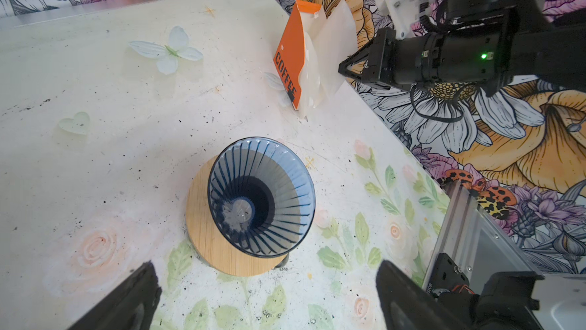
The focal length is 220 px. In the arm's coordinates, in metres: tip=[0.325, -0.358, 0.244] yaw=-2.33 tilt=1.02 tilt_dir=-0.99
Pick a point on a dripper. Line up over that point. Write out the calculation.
Dripper: pixel (261, 197)
Where the gripper would land: (203, 281)
Offset right in the image ≈ 0.042 m
Offset up in the image ≈ 0.074 m
Image right, in the arm's axes = (cos(yaw), sin(yaw)) = (cos(-2.33), sin(-2.33)) = (-0.688, -0.725)
Image up, in the arm's axes = (-sin(yaw), cos(yaw)) = (0.725, -0.688)
Move = offset right * image right + offset up * image up = 0.042 * (-0.688, -0.725) + 0.074 * (0.725, -0.688) = (0.025, -0.081) m
Goal = tip + move = (0.325, -0.358) + (0.025, -0.081) = (0.350, -0.439) m
Length of the move = sqrt(0.025^2 + (-0.081)^2) = 0.085 m
Lined up to begin with (within 0.02 m)? 0.085 >= 0.02, so no
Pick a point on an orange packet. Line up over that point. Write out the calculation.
Orange packet: pixel (291, 56)
Where the gripper would land: (203, 281)
Offset right in the image ≈ 0.109 m
Offset up in the image ≈ 0.345 m
Image right, in the arm's axes = (cos(yaw), sin(yaw)) = (cos(-2.33), sin(-2.33)) = (-0.688, -0.725)
Image up, in the arm's axes = (-sin(yaw), cos(yaw)) = (0.725, -0.688)
Move = offset right * image right + offset up * image up = 0.109 * (-0.688, -0.725) + 0.345 * (0.725, -0.688) = (0.175, -0.316) m
Goal = tip + move = (0.325, -0.358) + (0.175, -0.316) = (0.500, -0.674) m
Length of the move = sqrt(0.175^2 + (-0.316)^2) = 0.361 m
Lined up to begin with (within 0.02 m)? 0.361 >= 0.02, so no
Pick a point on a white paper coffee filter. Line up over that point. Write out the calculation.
White paper coffee filter: pixel (333, 45)
Where the gripper would land: (203, 281)
Offset right in the image ≈ 0.161 m
Offset up in the image ≈ 0.328 m
Image right, in the arm's axes = (cos(yaw), sin(yaw)) = (cos(-2.33), sin(-2.33)) = (-0.688, -0.725)
Image up, in the arm's axes = (-sin(yaw), cos(yaw)) = (0.725, -0.688)
Move = offset right * image right + offset up * image up = 0.161 * (-0.688, -0.725) + 0.328 * (0.725, -0.688) = (0.127, -0.342) m
Goal = tip + move = (0.325, -0.358) + (0.127, -0.342) = (0.452, -0.700) m
Length of the move = sqrt(0.127^2 + (-0.342)^2) = 0.365 m
Lined up to begin with (within 0.02 m)? 0.365 >= 0.02, so no
